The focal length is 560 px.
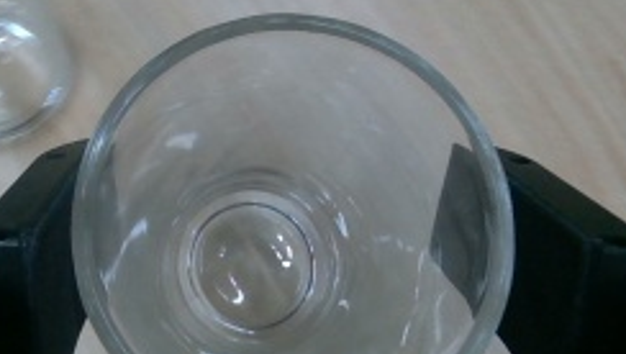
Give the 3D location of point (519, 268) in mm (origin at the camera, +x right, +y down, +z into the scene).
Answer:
(30, 13, 89)

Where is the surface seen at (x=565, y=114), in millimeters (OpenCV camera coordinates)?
(102, -26, 246)

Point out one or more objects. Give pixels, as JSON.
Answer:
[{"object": "glass", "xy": [293, 229]}]

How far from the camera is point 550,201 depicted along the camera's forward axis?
0.085 m

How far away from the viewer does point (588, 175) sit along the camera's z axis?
0.240m

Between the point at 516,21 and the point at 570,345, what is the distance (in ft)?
0.665

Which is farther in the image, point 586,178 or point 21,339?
point 586,178

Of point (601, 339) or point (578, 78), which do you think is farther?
point (578, 78)

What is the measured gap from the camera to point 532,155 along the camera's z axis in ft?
0.780

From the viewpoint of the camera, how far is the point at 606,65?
0.256 meters

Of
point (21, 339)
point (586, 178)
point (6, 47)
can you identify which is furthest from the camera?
point (586, 178)

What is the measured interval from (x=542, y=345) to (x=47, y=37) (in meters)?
0.194

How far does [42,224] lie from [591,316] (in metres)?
0.072

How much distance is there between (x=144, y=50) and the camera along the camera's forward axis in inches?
8.56

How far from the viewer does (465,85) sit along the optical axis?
24.1 centimetres

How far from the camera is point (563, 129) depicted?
24.4 centimetres

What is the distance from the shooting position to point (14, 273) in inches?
2.56
